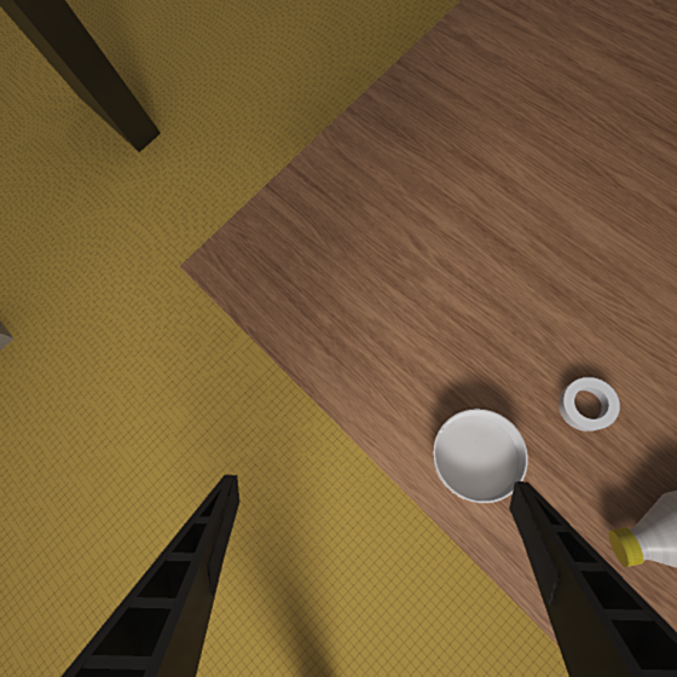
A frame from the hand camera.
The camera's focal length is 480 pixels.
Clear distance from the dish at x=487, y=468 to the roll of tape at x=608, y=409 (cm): 5.5
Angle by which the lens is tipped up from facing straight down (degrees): 18
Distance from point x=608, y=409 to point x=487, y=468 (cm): 13.0
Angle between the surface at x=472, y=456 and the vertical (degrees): 90
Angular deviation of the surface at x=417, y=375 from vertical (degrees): 90
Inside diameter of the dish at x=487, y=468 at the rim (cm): 8.3
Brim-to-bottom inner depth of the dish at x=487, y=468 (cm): 3.3
